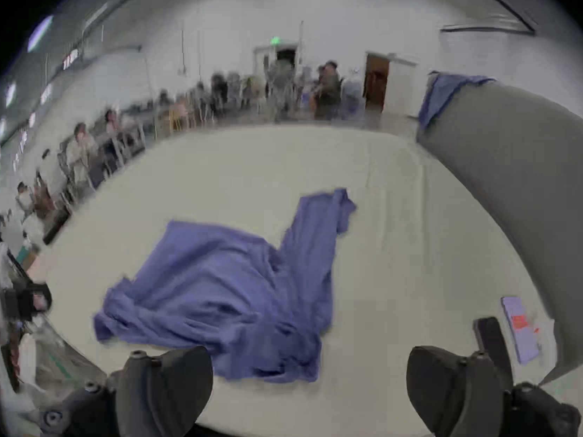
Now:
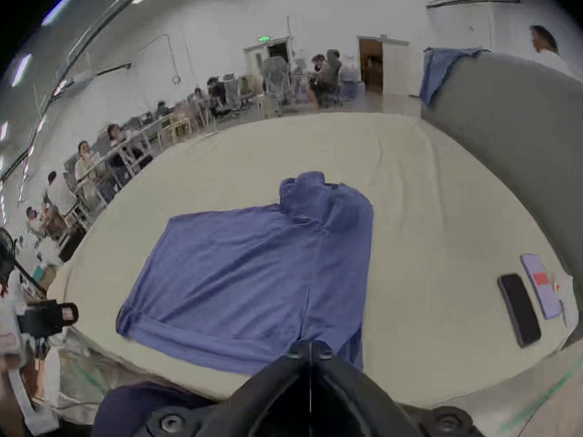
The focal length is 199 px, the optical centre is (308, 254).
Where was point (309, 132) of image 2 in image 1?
[301, 144]
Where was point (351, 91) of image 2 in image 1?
[351, 105]
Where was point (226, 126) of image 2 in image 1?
[224, 125]
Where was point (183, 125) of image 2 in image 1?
[181, 119]
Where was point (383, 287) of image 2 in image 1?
[354, 317]
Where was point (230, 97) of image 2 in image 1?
[231, 96]
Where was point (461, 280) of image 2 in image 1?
[436, 315]
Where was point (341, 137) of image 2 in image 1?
[333, 153]
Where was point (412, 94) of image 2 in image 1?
[411, 115]
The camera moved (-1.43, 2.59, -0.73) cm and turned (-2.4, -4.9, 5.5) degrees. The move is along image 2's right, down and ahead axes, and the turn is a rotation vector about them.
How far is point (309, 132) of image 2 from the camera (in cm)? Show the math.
In image 1: (301, 144)
Lens distortion: too large to triangulate
Depth by eye ≈ 82.8 cm
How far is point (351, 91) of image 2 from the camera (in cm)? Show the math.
In image 1: (351, 105)
Lens distortion: too large to triangulate
Depth by eye ≈ 426.4 cm
